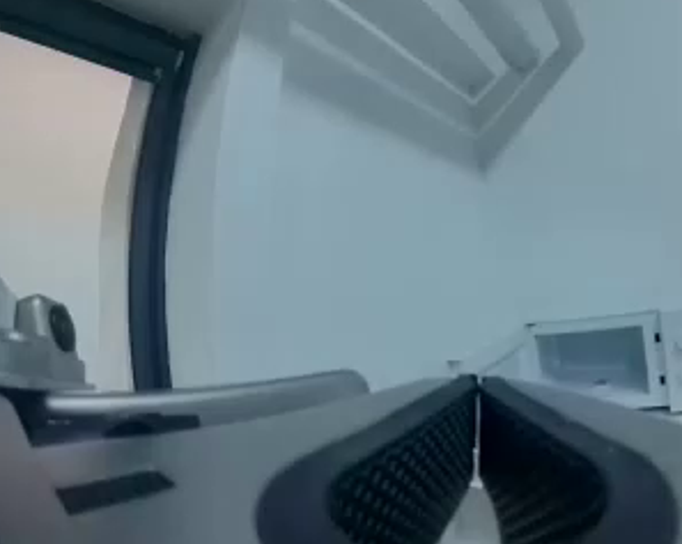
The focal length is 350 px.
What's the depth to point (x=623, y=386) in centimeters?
I'd say 71.2 centimetres.
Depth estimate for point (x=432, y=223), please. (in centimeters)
Maybe 104.5 centimetres.
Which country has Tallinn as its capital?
Estonia
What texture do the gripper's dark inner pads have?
They have a grid of small raised bumps.
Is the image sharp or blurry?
Somewhat blurry
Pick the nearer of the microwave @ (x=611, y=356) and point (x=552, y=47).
Going with the microwave @ (x=611, y=356).
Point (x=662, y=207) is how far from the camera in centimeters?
The depth is 75.7 centimetres.
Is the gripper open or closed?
Closed, or nearly so
